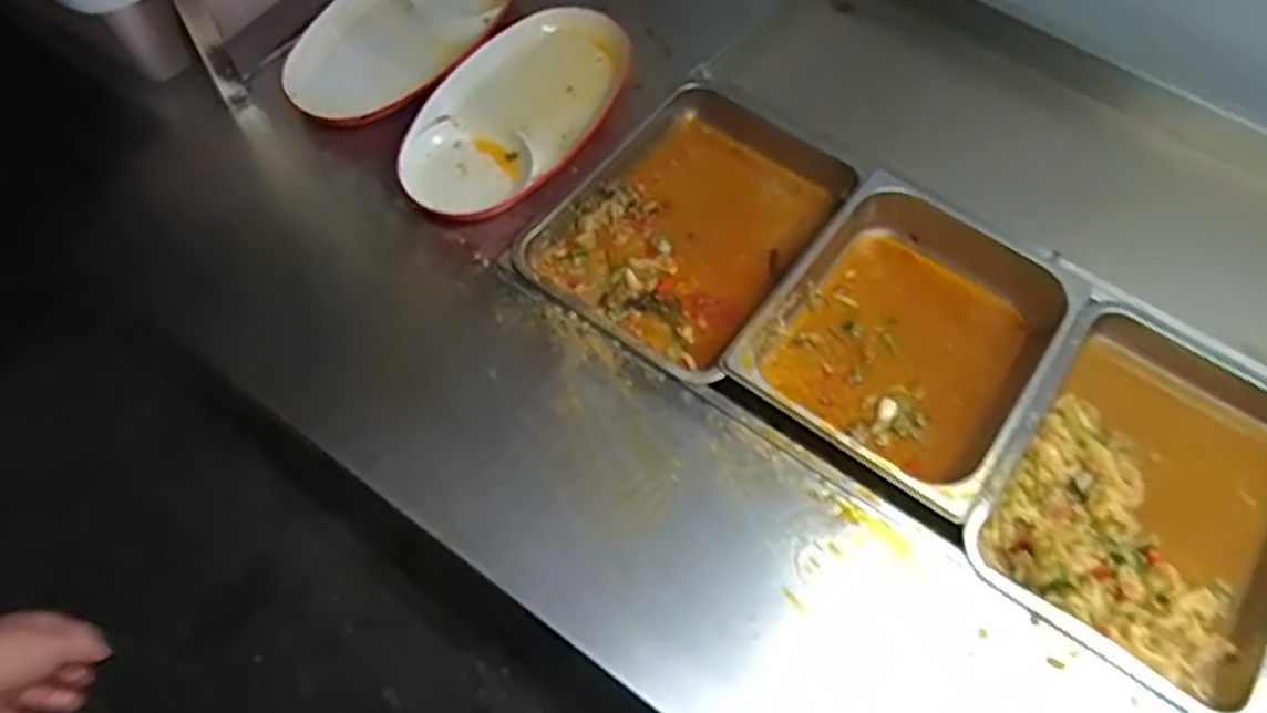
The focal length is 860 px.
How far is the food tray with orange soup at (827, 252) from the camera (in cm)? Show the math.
Opposite edges: (792, 270), (1021, 416)
Real span ≈ 27.6 cm
Apparent span = √((1021 − 792)² + (416 − 270)²) = 272 px
Distance from the camera = focal length × real span ÷ apparent span = 860 × 27.6 ÷ 272 = 87.3 cm
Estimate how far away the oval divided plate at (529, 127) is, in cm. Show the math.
Opposite edges: (419, 207), (610, 17)
Real span ≈ 29.7 cm
Apparent span = √((610 − 419)² + (207 − 17)²) = 269 px
Distance from the camera = focal length × real span ÷ apparent span = 860 × 29.7 ÷ 269 = 95.0 cm
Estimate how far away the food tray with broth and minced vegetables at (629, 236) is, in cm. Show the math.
Opposite edges: (757, 114), (605, 332)
Real span ≈ 28.8 cm
Apparent span = √((757 − 605)² + (332 − 114)²) = 266 px
Distance from the camera = focal length × real span ÷ apparent span = 860 × 28.8 ÷ 266 = 93.1 cm
